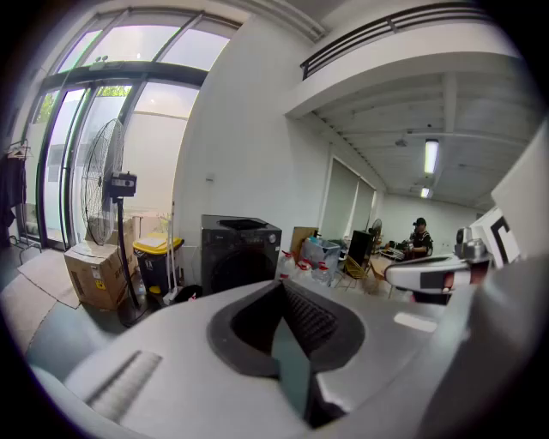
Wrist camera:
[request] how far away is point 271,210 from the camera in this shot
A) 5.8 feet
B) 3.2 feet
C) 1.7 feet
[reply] A)
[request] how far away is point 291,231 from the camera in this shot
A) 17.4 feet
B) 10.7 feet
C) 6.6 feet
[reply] C)
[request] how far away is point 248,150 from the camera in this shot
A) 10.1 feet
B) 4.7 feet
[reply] B)
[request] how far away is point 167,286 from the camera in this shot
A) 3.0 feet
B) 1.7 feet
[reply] A)
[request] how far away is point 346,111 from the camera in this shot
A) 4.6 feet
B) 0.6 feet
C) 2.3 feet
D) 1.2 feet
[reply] A)
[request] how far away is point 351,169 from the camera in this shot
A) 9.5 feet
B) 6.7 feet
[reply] A)
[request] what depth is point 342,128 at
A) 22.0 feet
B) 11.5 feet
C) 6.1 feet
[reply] C)
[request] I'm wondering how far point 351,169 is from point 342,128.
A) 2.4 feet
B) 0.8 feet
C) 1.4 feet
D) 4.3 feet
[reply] D)
